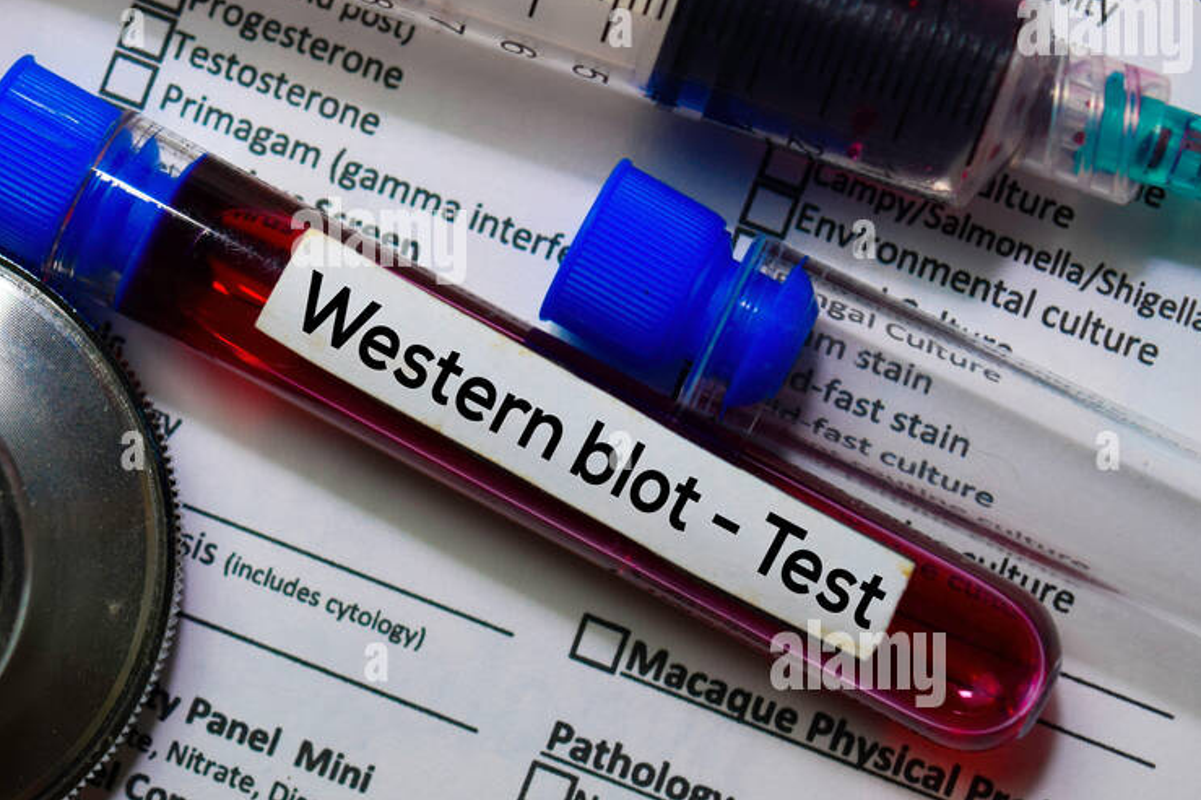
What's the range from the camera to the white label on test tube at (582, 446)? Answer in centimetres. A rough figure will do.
15 cm from the camera.
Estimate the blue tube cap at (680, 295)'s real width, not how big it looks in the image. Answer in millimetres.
About 12 mm across.
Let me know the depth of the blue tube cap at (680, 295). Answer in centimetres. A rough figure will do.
15 cm, roughly.
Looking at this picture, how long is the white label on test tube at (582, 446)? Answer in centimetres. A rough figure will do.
around 5 cm
